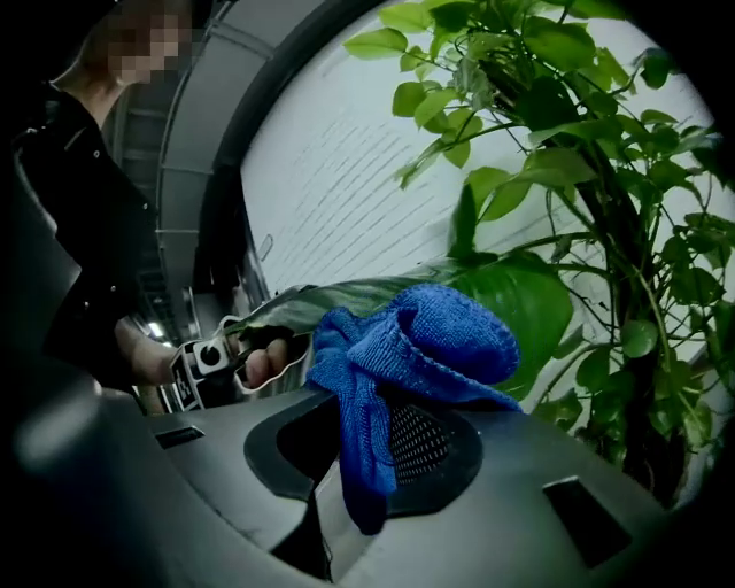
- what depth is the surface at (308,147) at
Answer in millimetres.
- About 957 millimetres
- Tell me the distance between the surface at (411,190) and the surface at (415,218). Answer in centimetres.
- About 12.7 centimetres
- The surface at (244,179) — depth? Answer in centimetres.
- About 165.6 centimetres
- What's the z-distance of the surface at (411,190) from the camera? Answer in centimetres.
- About 65.2 centimetres
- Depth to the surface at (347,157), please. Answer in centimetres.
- About 80.1 centimetres
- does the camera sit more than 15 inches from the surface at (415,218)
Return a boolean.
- True
